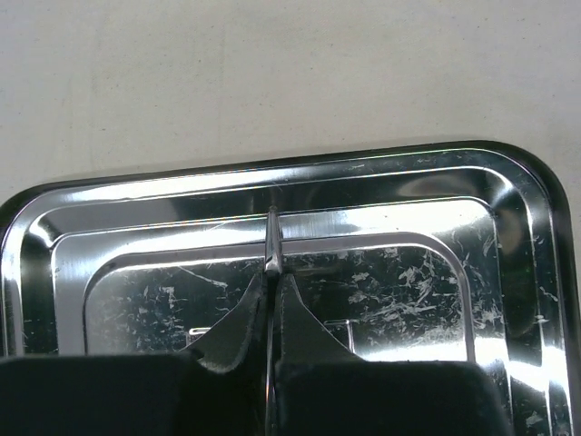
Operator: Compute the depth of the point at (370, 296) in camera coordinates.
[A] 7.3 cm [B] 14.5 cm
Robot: B
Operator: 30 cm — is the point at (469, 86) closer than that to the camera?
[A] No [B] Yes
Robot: B
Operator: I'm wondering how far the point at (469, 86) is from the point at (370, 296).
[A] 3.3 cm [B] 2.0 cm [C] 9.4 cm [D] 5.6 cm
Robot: C
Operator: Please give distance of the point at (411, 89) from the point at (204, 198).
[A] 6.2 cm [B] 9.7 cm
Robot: B
